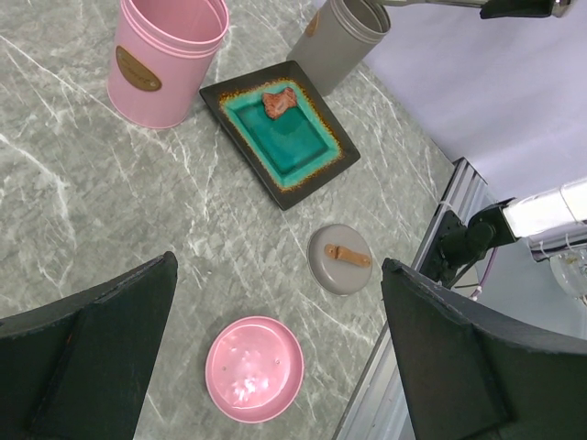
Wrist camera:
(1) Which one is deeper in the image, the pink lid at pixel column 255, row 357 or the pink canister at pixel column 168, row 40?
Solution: pink lid
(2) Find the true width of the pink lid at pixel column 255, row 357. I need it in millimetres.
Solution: 111
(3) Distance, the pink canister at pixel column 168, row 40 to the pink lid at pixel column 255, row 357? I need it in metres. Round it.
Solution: 0.35
